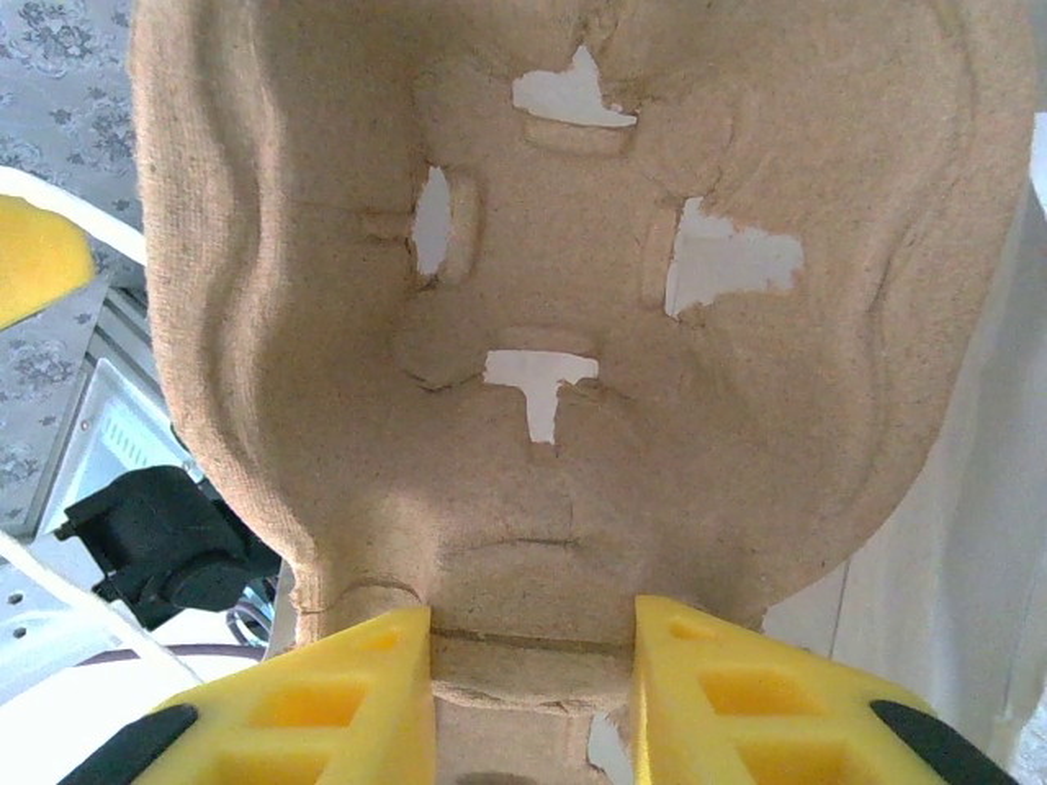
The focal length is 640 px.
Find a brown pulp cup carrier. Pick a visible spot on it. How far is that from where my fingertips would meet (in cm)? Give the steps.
Where the fingertips would meet: at (532, 635), depth ≈ 9.3 cm
Brown pulp cup carrier: at (557, 278), depth ≈ 10.8 cm
Ahead = object depth − fingertip depth = 10.8 − 9.3 = 1.5 cm
Right of the fingertips ≈ 0.4 cm
Down from the fingertips ≈ -5.5 cm
Straight-line distance = √(ahead² + right² + down²) = √(1.5² + 0.4² + (-5.5)²) = 5.7 cm
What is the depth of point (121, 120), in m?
0.532
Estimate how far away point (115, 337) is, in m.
0.595
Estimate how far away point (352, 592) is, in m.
0.096
